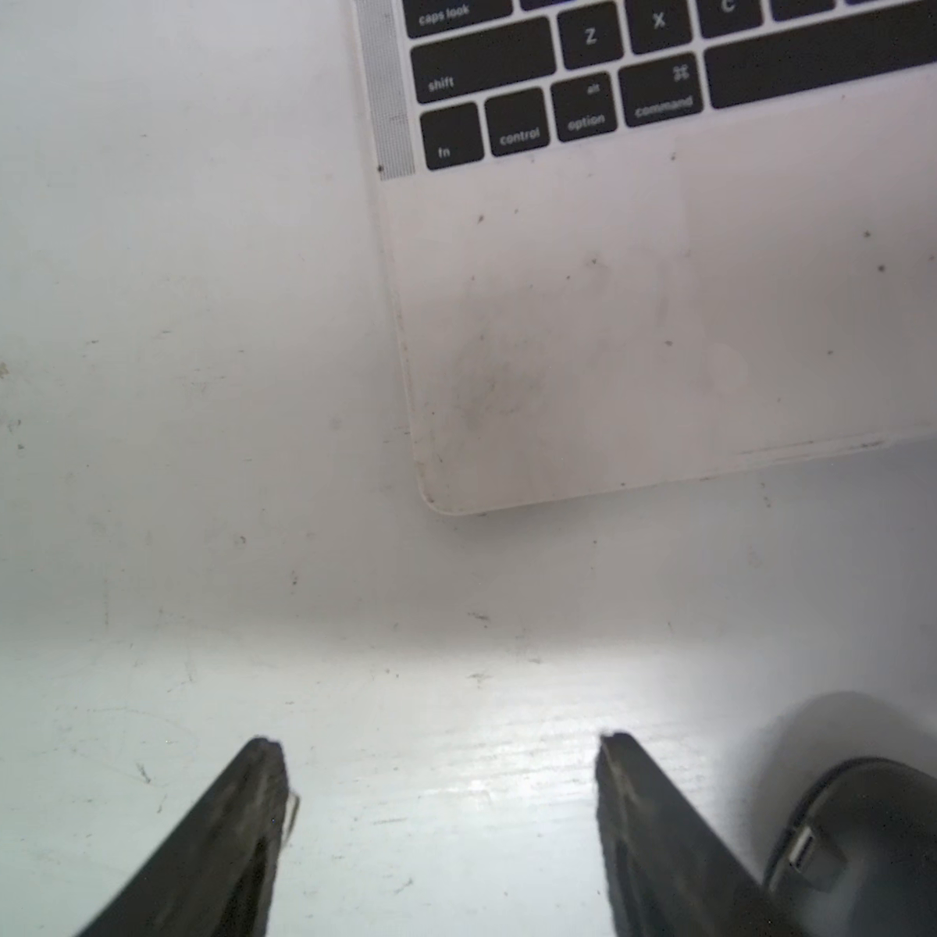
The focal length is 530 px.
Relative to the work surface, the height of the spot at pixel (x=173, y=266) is 0 mm.
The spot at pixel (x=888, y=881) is 18 mm above the work surface.
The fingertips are 61 mm off the work surface.
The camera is 156 mm above the work surface.
